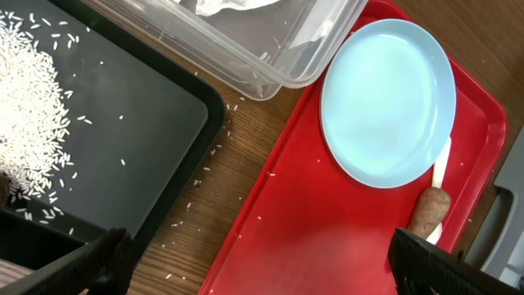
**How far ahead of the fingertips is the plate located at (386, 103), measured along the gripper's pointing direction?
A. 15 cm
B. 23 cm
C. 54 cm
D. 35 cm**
B. 23 cm

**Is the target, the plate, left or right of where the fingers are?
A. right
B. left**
A. right

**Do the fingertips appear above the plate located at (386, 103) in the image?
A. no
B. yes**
A. no

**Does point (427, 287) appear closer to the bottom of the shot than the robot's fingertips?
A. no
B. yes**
B. yes

